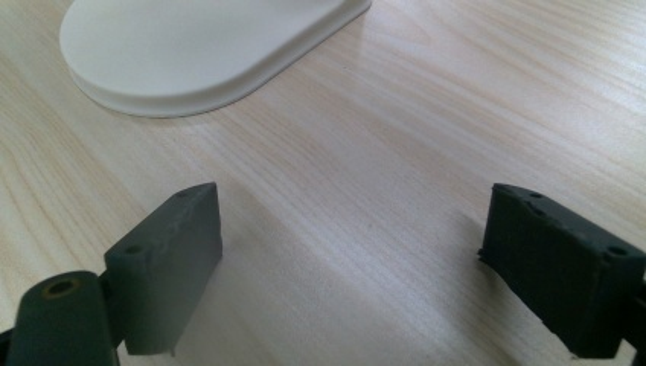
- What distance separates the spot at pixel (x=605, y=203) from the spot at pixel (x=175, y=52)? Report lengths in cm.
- 17.2 centimetres.
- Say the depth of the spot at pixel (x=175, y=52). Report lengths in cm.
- 13.8 centimetres.
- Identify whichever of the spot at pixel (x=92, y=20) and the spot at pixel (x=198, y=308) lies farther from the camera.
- The spot at pixel (x=92, y=20).
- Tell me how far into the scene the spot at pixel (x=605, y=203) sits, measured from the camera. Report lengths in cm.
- 11.2 centimetres.
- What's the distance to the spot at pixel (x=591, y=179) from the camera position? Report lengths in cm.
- 11.7 centimetres.
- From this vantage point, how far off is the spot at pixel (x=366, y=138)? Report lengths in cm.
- 12.6 centimetres.
